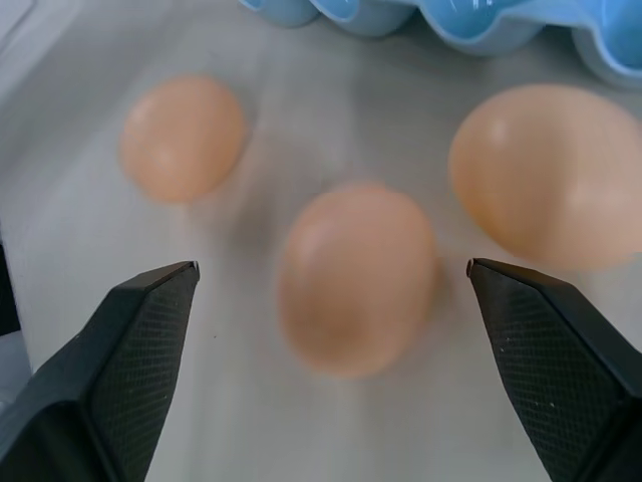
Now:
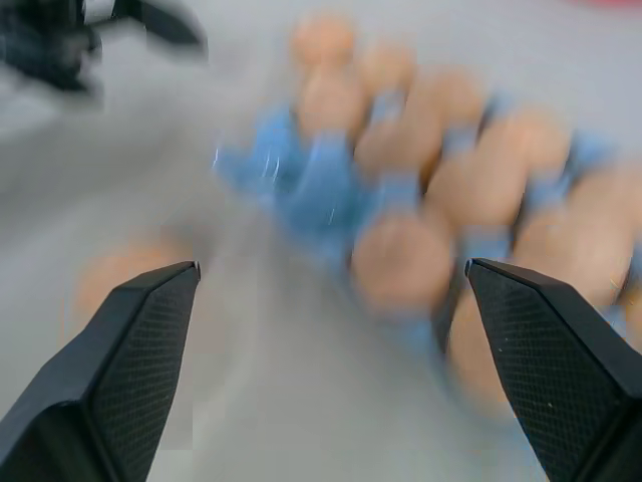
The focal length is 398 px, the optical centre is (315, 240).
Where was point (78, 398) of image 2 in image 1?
on the gripper
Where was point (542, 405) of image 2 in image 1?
on the gripper
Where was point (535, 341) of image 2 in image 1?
on the gripper
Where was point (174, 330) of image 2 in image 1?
on the gripper
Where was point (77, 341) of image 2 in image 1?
on the gripper
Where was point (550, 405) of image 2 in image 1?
on the gripper
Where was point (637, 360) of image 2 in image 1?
on the gripper
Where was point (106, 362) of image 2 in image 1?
on the gripper
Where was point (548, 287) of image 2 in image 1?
on the gripper
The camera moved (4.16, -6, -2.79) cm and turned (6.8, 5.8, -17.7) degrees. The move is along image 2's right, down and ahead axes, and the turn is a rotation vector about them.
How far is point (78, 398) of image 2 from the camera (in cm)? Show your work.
In image 1: it moves with the camera, so can't triangulate
Estimated depth ≈ 5.3 cm
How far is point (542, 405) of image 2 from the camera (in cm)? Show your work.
In image 1: it moves with the camera, so can't triangulate
Estimated depth ≈ 7.1 cm
